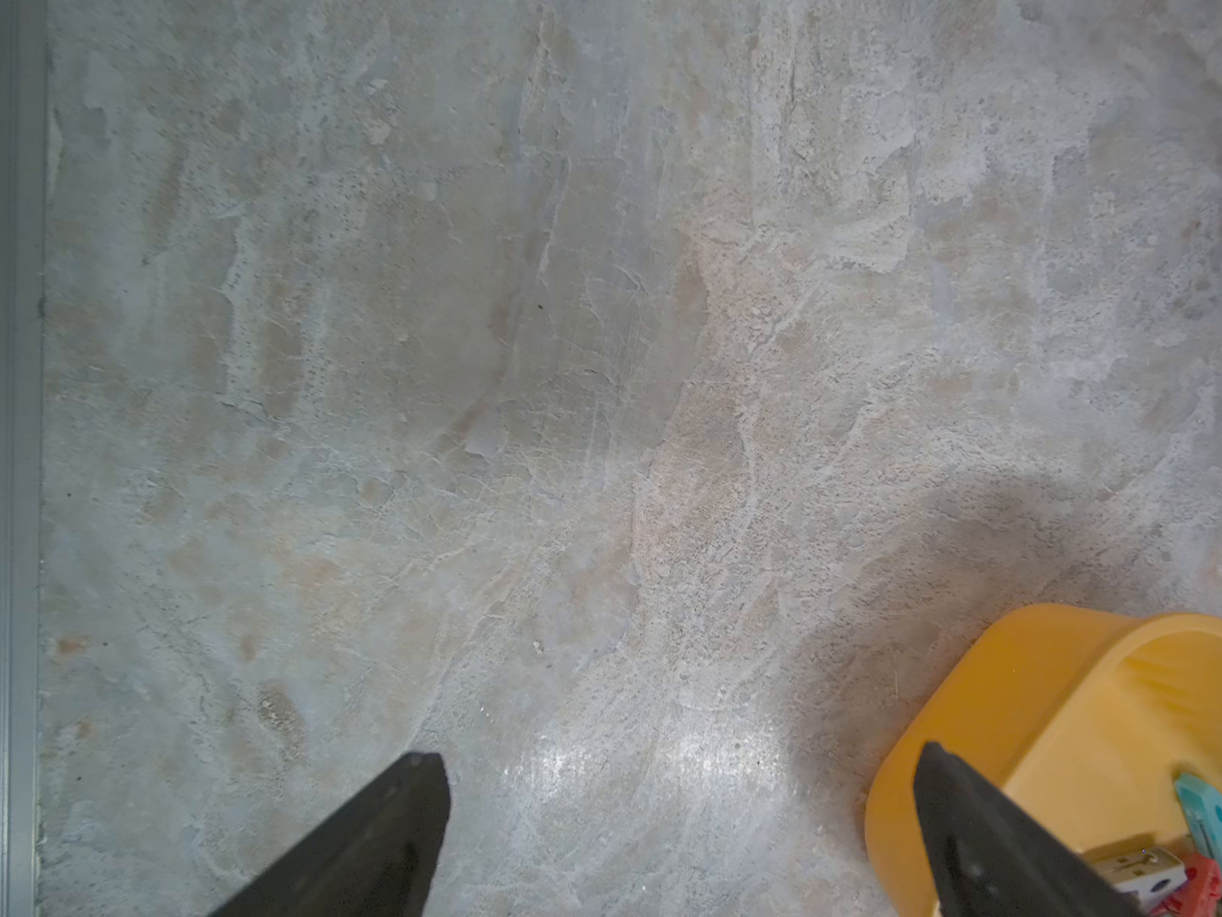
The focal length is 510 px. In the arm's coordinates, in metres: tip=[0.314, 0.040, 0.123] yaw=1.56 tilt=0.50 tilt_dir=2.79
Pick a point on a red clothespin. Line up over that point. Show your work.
Red clothespin: pixel (1204, 883)
Where the gripper would land: (636, 612)
Error right in the picture ≈ 0.253 m
Error up in the picture ≈ -0.123 m
Picture right, in the arm's axes = (cos(yaw), sin(yaw)) = (cos(1.56), sin(1.56)) = (0.011, 1.000)
Picture up, in the arm's axes = (-sin(yaw), cos(yaw)) = (-1.000, 0.011)
Move = error right × picture right + error up × picture up = 0.253 × (0.011, 1.000) + (-0.123) × (-1.000, 0.011) = (0.126, 0.252) m
New position = tip + move = (0.314, 0.040) + (0.126, 0.252) = (0.440, 0.292) m
Length of the move = √(0.126² + 0.252²) = 0.282 m
Lined up to begin with (within 0.02 m)? 0.282 ≥ 0.02, so no
